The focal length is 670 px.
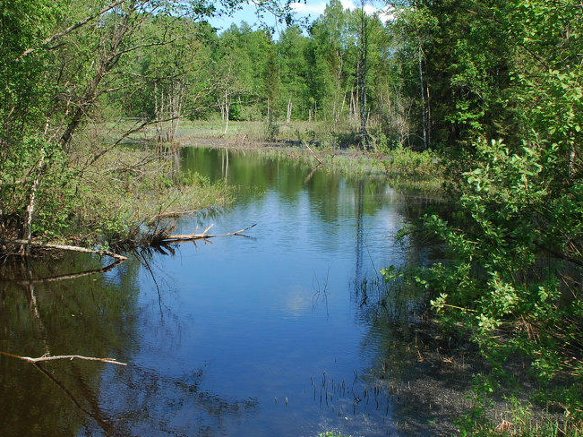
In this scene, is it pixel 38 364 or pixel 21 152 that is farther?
pixel 21 152

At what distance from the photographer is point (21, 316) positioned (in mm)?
13113

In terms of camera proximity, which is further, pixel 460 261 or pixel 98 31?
pixel 98 31

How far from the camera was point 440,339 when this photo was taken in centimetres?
1239

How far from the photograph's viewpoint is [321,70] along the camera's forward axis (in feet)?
238

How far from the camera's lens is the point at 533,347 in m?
5.40

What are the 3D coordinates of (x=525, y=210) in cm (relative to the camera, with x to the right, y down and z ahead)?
(195, -7, 588)

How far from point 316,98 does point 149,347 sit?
6762 cm

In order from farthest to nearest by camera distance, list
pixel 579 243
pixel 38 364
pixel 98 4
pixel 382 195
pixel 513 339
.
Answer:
pixel 382 195 → pixel 98 4 → pixel 38 364 → pixel 579 243 → pixel 513 339

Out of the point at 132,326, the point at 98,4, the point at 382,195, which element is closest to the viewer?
the point at 132,326

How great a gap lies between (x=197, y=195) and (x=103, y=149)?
653 cm

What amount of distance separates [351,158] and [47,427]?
34.3 meters

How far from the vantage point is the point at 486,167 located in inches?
219

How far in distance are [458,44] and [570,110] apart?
975 cm

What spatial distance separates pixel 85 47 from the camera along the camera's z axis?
16.1 meters

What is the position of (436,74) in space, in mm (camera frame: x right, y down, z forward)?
(5154, -5177, 24690)

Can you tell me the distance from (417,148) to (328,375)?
87.8 feet

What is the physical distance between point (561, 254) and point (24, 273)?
45.0ft

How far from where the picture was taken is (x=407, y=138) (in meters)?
38.2

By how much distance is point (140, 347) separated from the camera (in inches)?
465

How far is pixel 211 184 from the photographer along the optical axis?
2993cm

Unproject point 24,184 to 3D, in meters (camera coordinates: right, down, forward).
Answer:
(-6.54, -0.85, 15.83)

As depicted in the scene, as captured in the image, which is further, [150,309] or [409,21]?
[409,21]
